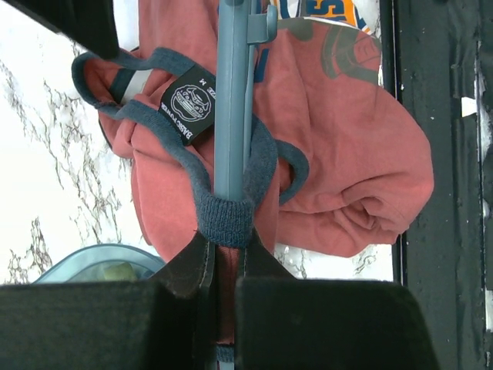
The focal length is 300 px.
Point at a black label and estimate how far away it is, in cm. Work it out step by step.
Pixel: (187, 104)
Edge pixels: (172, 82), (210, 126)
Size in the image = √((210 - 172)² + (126 - 82)²) = 58 px
True size ≈ 3.9 cm
Depth = focal length × true size / size in the image = 300 × 3.9 / 58 = 20.2 cm
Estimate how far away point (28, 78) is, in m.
0.340
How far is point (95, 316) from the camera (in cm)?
3.1
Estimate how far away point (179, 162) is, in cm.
18.0
